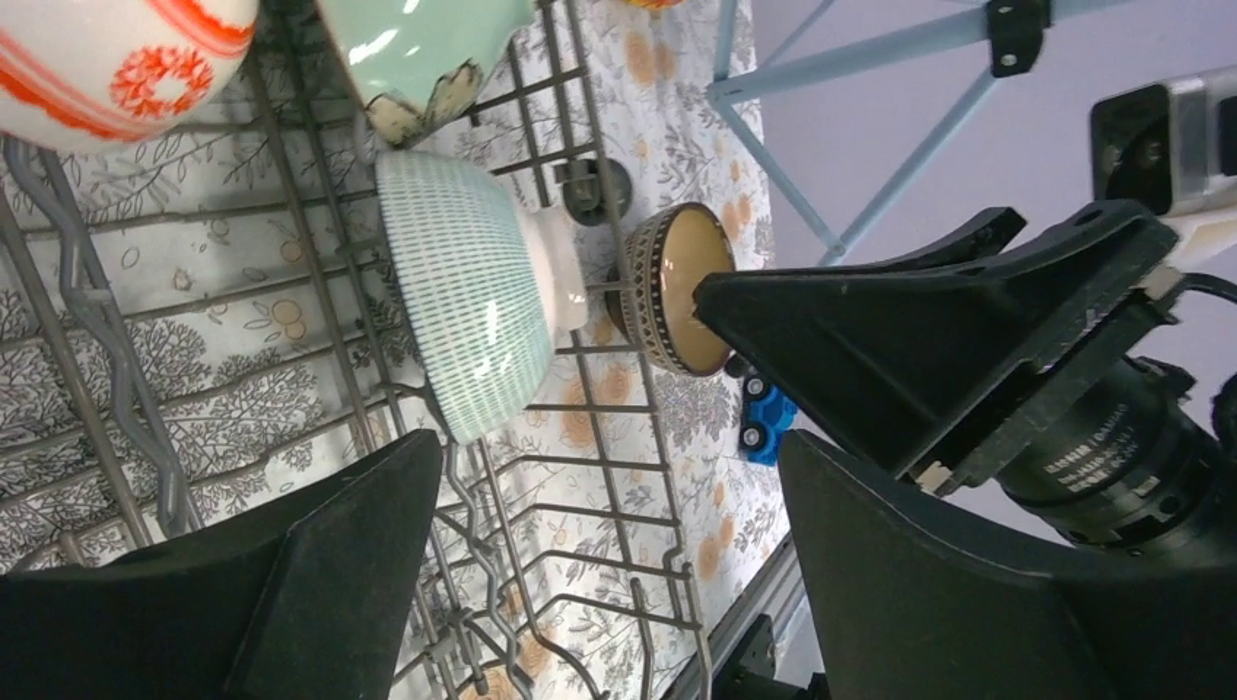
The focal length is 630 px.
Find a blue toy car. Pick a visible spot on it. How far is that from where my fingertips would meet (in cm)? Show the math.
Where the fingertips would meet: pixel (612, 436), depth ≈ 14.9 cm
Blue toy car: pixel (770, 411), depth ≈ 59.4 cm
Forward = object depth − fingertip depth = 59.4 − 14.9 = 44.5 cm
Right of the fingertips ≈ 14.4 cm
Down from the fingertips ≈ 3.3 cm
Straight-line distance = √(forward² + right² + down²) = √(44.5² + 14.4² + 3.3²) = 46.9 cm
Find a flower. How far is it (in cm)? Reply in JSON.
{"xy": [642, 64], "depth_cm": 46.7}
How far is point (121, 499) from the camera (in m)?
0.193
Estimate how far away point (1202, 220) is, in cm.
19.3
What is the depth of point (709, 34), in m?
0.563
